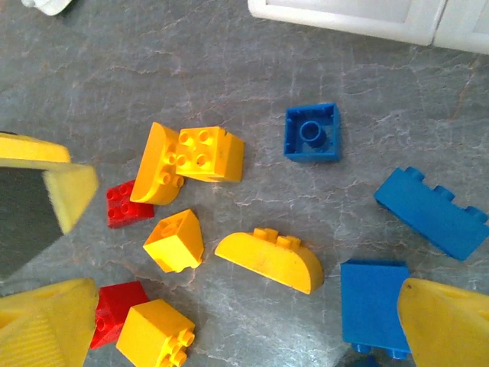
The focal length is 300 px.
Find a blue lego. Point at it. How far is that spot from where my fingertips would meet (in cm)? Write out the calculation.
Where the fingertips would meet: pixel (248, 293), depth ≈ 9.3 cm
Blue lego: pixel (455, 229), depth ≈ 13.5 cm
Forward = object depth - fingertip depth = 13.5 - 9.3 = 4.2 cm
Right of the fingertips ≈ 9.5 cm
Down from the fingertips ≈ -1.3 cm
Straight-line distance = √(forward² + right² + down²) = √(4.2² + 9.5² + (-1.3)²) = 10.5 cm
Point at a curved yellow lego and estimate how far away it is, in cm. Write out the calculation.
Location: (276, 256)
Opposite edges: (229, 235), (322, 275)
Span in the image = √((322 - 229)² + (275 - 235)²) = 101 px
Physical span ≈ 6.2 cm
Depth = focal length × physical span / span in the image = 300 × 6.2 / 101 = 18.4 cm
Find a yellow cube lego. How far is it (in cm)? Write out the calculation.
Location: (157, 334)
Opposite edges: (124, 323), (186, 347)
Span in the image = √((186 - 124)² + (347 - 323)²) = 66 px
Physical span ≈ 4.7 cm
Depth = focal length × physical span / span in the image = 300 × 4.7 / 66 = 21.4 cm
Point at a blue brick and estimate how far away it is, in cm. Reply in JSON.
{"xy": [370, 282], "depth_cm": 14.7}
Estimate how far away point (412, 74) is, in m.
0.18
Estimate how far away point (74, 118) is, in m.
0.33
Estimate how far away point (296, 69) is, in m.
0.22
